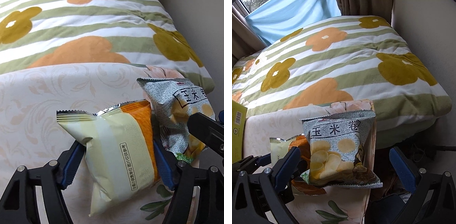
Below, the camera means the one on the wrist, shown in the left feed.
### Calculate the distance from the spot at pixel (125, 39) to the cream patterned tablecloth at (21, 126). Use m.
I get 0.352 metres.

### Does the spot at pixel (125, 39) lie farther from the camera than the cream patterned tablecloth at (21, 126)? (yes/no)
Yes

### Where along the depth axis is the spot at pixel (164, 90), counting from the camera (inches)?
Depth: 4.5 inches.

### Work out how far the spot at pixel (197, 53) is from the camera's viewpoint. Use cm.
50.3 centimetres or so.

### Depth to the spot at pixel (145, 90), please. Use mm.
Maybe 119 millimetres.

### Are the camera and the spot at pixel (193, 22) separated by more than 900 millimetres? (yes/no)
No

